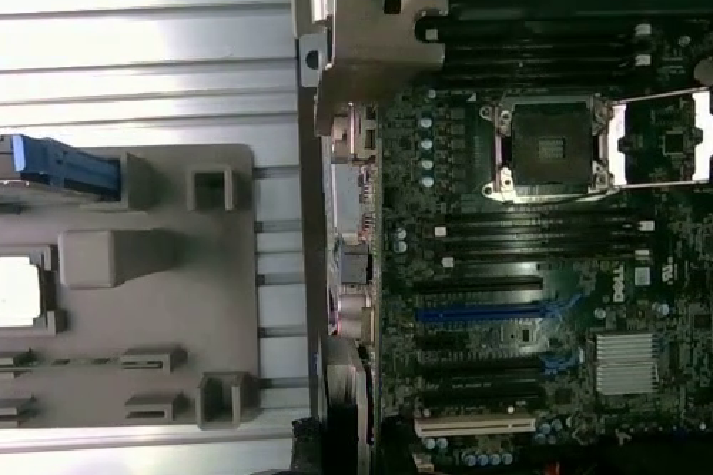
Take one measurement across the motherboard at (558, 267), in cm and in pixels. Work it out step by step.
Physical size ≈ 26.0 cm
Opposite edges: (554, 88), (562, 443)
Size in the image = √((562 - 554)² + (443 - 88)²) = 355 px
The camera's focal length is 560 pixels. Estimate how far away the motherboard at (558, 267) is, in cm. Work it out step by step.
Distance = focal length × physical size / size in the image = 560 × 26.0 / 355 = 41.0 cm
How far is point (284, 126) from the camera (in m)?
0.417
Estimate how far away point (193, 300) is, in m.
0.419
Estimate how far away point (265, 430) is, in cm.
43.2
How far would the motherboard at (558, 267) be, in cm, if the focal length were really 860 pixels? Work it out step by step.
Distance = focal length × physical size / size in the image = 860 × 26.0 / 355 = 63.0 cm
